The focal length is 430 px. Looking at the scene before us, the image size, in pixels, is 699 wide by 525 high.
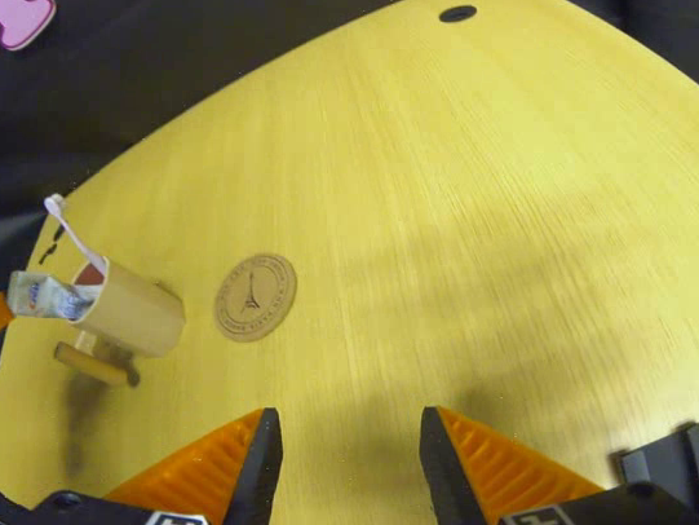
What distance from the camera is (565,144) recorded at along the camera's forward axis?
28.0 cm

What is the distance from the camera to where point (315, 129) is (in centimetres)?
44.6

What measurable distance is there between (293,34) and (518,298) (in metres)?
0.579

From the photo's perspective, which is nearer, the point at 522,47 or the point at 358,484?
the point at 358,484

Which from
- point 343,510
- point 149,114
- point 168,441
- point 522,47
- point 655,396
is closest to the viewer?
point 655,396

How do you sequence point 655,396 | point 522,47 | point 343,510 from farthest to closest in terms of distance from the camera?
point 522,47 > point 343,510 > point 655,396

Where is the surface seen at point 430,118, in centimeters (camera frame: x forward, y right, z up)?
(36.6, 7.9, 15.3)

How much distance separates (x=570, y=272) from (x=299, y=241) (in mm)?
228

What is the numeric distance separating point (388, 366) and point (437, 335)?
0.130ft

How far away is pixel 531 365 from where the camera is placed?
8.75 inches

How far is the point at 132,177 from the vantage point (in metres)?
0.638

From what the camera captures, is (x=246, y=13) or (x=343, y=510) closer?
(x=343, y=510)

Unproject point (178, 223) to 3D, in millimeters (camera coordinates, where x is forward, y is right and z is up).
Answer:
(486, -213, 54)

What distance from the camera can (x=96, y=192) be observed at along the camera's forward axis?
2.301 feet

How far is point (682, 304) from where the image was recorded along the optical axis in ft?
0.612

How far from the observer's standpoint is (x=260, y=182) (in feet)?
1.452

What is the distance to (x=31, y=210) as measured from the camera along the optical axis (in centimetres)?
78.3

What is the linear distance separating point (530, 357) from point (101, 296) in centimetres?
32.3

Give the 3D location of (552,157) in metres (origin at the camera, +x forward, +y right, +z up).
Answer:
(0.281, 0.156, 0.088)

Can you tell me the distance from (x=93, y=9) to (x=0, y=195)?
0.578m

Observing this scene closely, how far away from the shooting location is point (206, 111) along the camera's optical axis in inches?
24.65

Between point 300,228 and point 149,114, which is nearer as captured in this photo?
point 300,228

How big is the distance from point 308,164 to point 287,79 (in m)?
0.235
